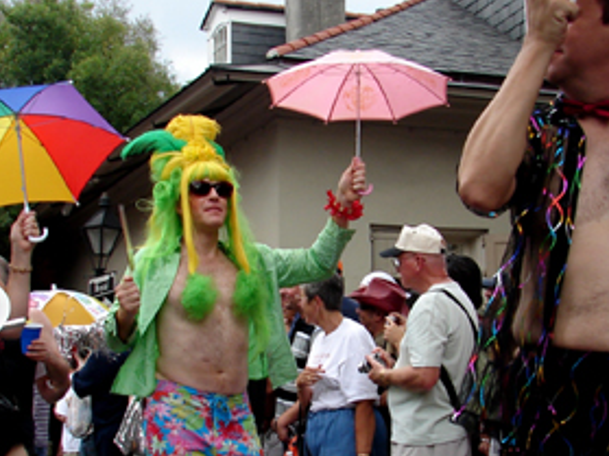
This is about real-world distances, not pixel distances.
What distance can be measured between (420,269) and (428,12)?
10814 mm

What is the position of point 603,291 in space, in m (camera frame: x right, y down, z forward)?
(0.67, 0.14, 2.47)

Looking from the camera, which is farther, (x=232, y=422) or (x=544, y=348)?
(x=232, y=422)

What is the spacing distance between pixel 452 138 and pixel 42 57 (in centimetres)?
2089

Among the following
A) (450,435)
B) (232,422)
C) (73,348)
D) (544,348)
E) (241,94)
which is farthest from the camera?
(241,94)

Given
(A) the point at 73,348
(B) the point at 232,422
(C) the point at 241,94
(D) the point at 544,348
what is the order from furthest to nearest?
1. (C) the point at 241,94
2. (A) the point at 73,348
3. (B) the point at 232,422
4. (D) the point at 544,348

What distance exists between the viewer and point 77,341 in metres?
5.78

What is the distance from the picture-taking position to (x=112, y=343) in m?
4.63

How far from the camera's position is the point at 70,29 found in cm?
3303

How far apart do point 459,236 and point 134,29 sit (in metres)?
31.7

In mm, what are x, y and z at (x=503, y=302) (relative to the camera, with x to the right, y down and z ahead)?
(474, 178, 2609)

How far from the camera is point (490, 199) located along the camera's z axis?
2488 mm

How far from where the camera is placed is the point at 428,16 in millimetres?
15980

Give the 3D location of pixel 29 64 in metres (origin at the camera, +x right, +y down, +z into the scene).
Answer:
(-7.99, -4.74, 31.79)

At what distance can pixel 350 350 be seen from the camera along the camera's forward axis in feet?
20.5

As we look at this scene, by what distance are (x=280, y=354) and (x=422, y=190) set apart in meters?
8.95

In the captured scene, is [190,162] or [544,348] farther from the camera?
[190,162]

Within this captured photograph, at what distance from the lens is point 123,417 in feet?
28.4

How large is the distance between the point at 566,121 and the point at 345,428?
145 inches

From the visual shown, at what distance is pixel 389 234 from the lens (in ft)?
44.1

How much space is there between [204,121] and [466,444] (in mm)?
2153

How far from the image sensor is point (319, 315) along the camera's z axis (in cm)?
641

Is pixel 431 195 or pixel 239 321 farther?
pixel 431 195
